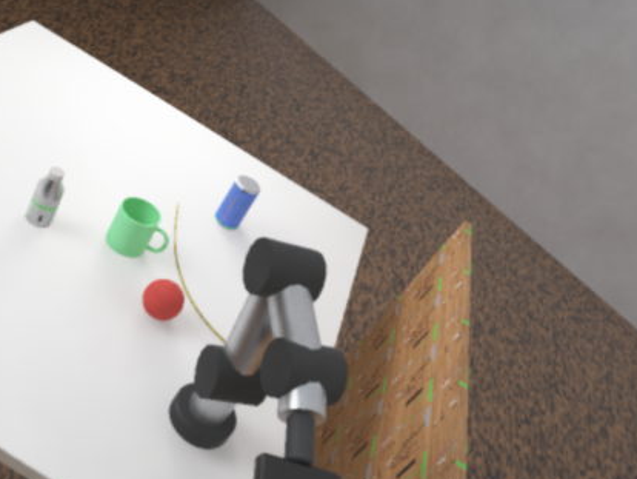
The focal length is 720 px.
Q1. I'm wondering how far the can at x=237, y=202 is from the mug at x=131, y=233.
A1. 0.32 metres

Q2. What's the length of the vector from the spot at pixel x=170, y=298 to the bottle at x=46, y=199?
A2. 0.30 metres

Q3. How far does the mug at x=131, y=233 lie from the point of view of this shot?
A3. 1.37 metres

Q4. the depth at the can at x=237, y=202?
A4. 1.62 metres

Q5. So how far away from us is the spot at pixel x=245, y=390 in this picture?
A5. 1.11 metres

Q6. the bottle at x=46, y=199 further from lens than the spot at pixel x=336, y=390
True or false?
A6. true

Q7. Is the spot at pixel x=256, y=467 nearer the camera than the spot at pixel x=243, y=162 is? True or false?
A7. true

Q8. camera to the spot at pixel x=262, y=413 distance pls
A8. 1.30 metres

